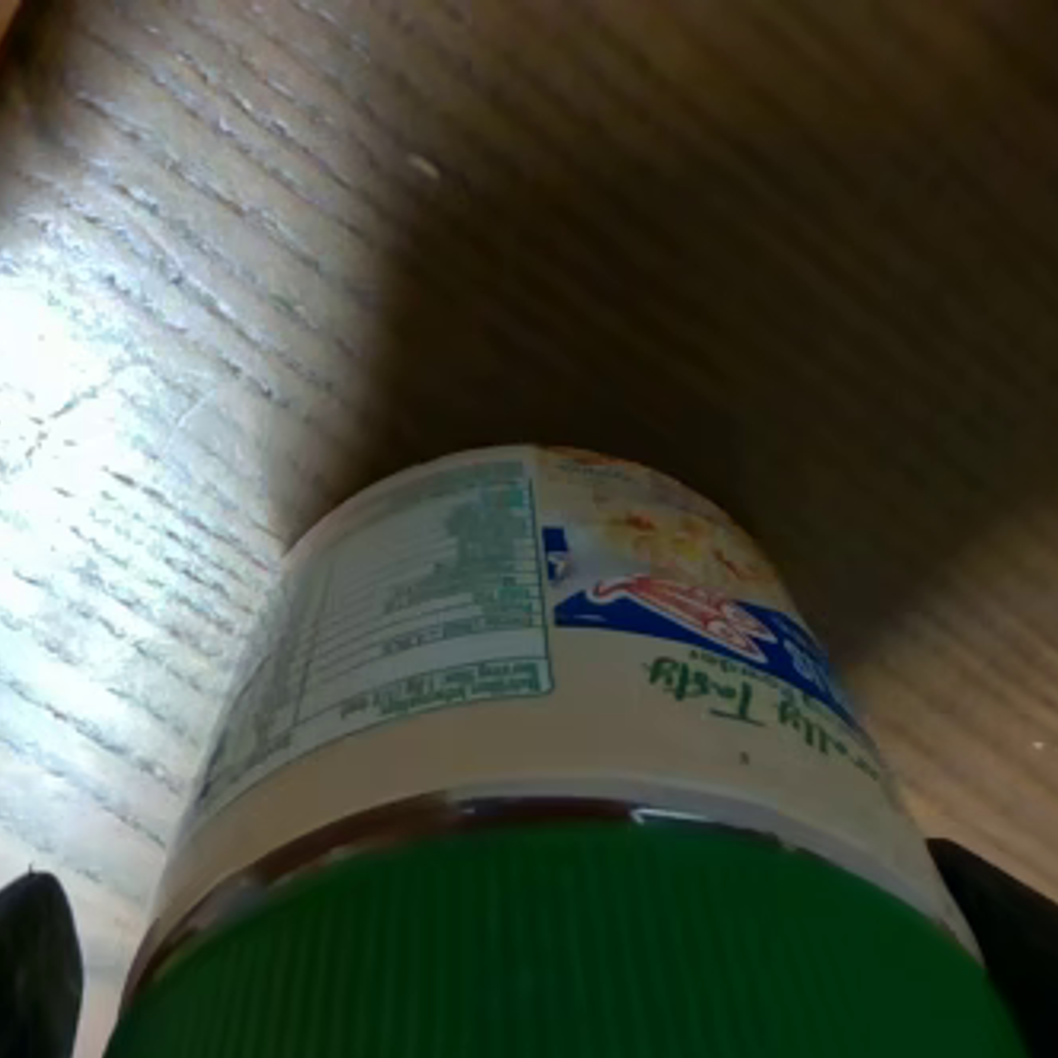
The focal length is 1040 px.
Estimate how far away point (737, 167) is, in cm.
10.2
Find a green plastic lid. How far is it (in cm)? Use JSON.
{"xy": [594, 983], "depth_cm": 5.2}
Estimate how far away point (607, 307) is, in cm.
10.9
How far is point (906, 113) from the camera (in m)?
0.099
